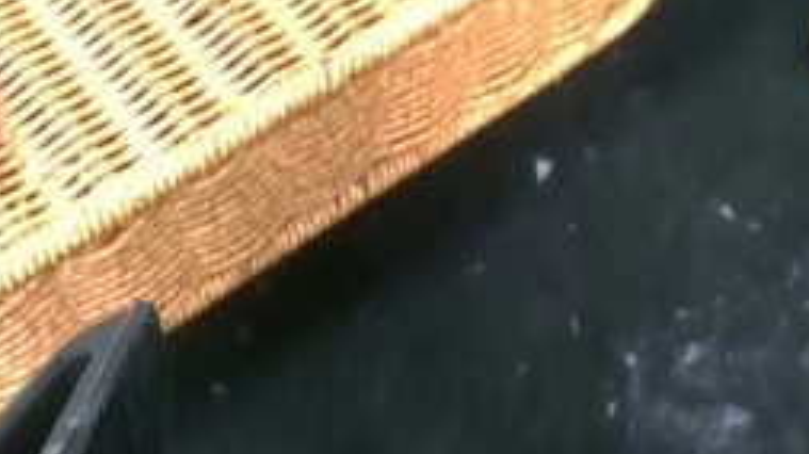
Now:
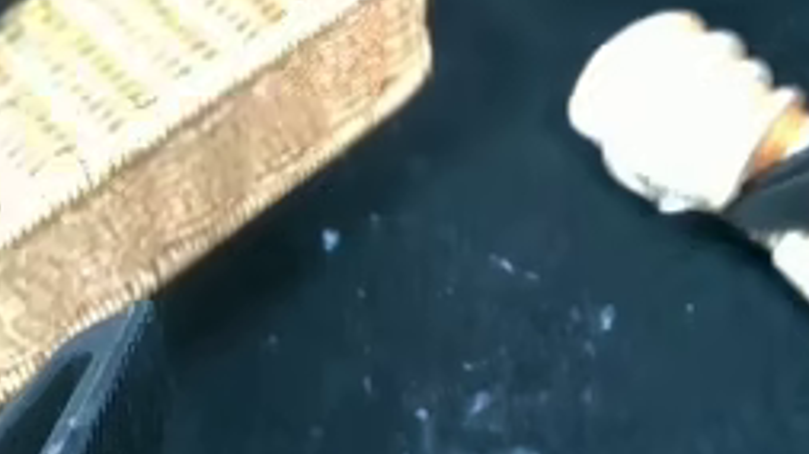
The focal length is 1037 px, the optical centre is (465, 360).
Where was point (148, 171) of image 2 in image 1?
[379, 79]
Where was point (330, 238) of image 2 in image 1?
[543, 167]
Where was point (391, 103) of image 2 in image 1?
[614, 30]
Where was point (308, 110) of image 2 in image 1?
[536, 29]
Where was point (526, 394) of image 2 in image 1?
[741, 349]
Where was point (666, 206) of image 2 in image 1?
out of view
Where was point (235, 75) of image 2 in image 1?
out of view
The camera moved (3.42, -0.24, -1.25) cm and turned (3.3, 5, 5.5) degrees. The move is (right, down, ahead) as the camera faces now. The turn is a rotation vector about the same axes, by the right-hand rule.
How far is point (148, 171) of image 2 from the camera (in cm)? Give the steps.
Match in image 1: (379, 79)
Lens distortion: small
Corrected for the turn = (379, 79) rotated by (-3.3, -5, -5.5) degrees = (265, 153)
Shift in x = 265 - 148 = 117 px
Pixels from centre = 265 - 465 = -200 px
Depth = (focal length × move right - pixels from centre × move ahead) / shift = (1037 × 3.42 - (-200) × (-1.25)) / 117 = (3546.54 - 250) / 117 = 3296.54 / 117 = 28.2 cm
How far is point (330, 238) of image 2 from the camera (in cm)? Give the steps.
Match in image 1: (543, 167)
Lens distortion: small
Corrected for the turn = (543, 167) rotated by (-3.3, -5, -5.5) degrees = (436, 226)
Shift in x = 436 - 330 = 106 px
Pixels from centre = 436 - 465 = -29 px
Depth = (focal length × move right - pixels from centre × move ahead) / shift = (1037 × 3.42 - (-29) × (-1.25)) / 106 = (3546.54 - 36.25) / 106 = 3510.29 / 106 = 33.1 cm
